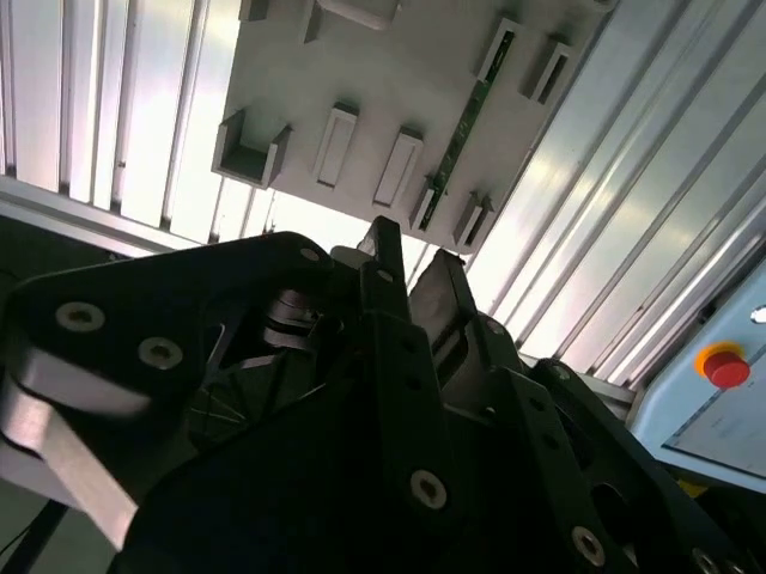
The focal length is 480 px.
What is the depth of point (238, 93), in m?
0.316
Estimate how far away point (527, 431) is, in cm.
8.5
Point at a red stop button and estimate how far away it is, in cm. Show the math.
Location: (727, 371)
Edges: (712, 383), (738, 357)
Apparent span = √((738 − 712)² + (383 − 357)²) = 37 px
Real span ≈ 2.8 cm
Depth = focal length × real span ÷ apparent span = 480 × 2.8 ÷ 37 = 36.3 cm
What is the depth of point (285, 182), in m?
0.347
